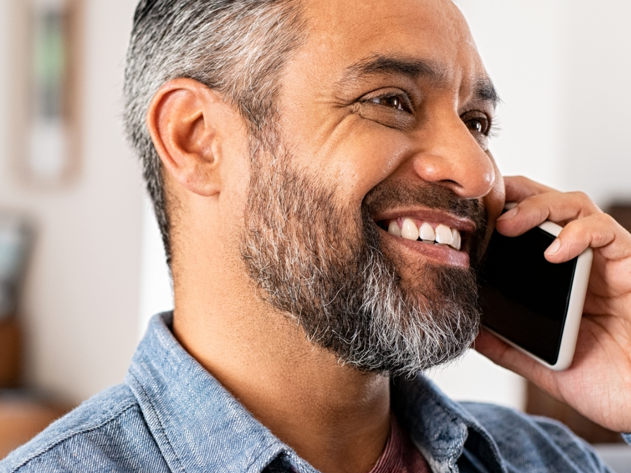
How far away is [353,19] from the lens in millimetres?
1057

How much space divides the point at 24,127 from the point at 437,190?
4.58 m

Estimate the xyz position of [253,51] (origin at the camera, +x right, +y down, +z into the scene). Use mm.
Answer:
(-56, -168, 1066)

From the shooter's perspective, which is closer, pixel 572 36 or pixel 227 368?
pixel 227 368

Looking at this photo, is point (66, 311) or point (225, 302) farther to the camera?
point (66, 311)

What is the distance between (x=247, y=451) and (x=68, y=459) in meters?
0.15

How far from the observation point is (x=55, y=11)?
5.13 metres

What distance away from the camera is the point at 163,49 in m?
1.13

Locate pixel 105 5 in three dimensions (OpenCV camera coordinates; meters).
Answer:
(-0.88, -0.97, 4.85)

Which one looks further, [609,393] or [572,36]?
[572,36]

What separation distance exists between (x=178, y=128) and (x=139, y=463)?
0.33 m

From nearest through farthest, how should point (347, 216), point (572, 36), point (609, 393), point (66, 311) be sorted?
point (347, 216) → point (609, 393) → point (572, 36) → point (66, 311)

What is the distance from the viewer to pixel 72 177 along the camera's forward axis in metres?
5.04

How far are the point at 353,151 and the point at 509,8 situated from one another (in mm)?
2547

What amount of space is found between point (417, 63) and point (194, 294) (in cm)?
29

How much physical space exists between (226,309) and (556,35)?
253 centimetres

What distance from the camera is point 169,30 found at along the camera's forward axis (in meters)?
1.12

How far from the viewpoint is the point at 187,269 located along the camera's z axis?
1101 mm

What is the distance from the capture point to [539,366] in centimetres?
124

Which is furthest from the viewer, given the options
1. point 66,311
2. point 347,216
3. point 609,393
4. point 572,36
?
point 66,311

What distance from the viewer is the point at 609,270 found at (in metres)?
1.21

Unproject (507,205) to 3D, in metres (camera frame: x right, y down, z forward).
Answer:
(0.19, -0.03, 1.21)

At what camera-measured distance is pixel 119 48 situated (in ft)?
15.5
